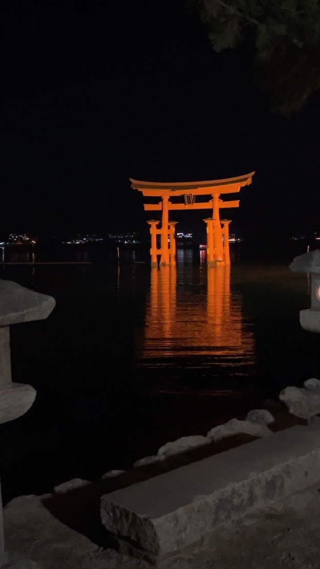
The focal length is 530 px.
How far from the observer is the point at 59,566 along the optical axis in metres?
2.93

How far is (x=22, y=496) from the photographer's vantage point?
3.92 m

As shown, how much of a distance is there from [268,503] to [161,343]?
21.5 feet

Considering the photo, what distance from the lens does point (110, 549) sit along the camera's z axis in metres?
3.07

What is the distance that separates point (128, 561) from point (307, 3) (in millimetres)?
5277

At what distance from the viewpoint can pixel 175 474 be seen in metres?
3.36

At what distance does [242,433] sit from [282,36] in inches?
160

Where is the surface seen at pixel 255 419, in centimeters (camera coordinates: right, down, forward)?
(95, 134, 533)

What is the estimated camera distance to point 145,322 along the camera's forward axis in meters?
12.0

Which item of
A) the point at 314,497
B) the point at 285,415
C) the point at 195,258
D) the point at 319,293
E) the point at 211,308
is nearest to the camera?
the point at 314,497

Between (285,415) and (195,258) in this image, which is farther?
(195,258)

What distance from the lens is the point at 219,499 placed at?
3.14 m

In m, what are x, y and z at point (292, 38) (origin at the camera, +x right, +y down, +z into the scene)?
(1.39, -2.58, 5.43)

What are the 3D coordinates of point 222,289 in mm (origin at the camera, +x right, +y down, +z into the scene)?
(2105, 166, 17884)

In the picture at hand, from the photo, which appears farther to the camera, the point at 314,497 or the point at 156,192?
the point at 156,192

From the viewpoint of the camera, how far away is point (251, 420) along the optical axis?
17.5 feet

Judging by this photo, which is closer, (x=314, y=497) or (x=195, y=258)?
(x=314, y=497)

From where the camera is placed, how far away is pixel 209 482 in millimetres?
3220

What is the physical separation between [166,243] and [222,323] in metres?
18.2

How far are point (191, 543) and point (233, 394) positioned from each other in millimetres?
4113

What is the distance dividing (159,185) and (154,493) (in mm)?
26571

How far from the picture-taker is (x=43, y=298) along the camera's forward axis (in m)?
2.59

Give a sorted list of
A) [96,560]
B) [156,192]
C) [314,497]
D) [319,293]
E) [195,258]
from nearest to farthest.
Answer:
[96,560] < [314,497] < [319,293] < [156,192] < [195,258]
